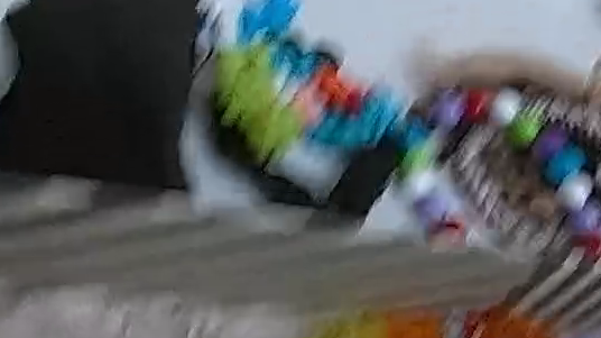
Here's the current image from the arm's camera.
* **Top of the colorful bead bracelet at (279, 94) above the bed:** 27 millimeters.
